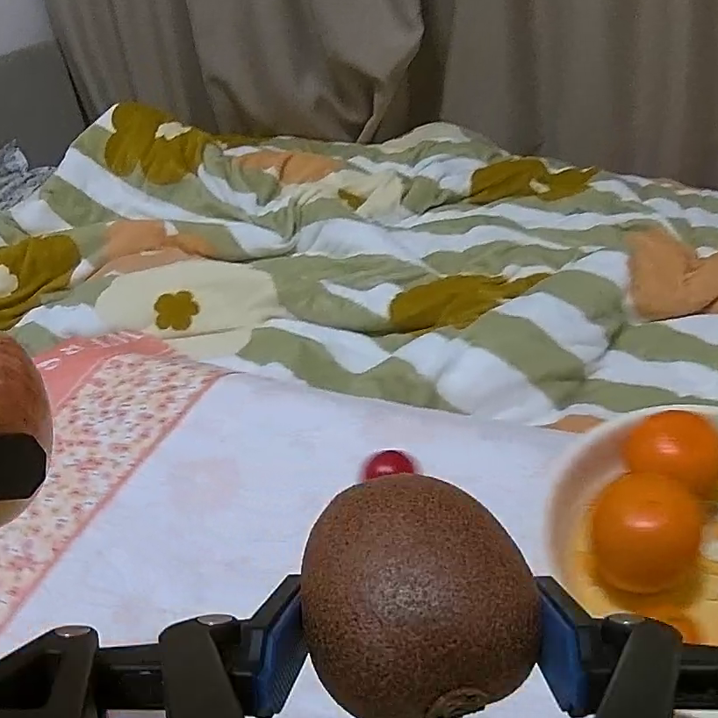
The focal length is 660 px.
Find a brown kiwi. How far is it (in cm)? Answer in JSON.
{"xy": [418, 597], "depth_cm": 11.3}
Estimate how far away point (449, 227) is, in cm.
102.5
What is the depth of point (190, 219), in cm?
104.9
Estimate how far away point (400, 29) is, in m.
1.147
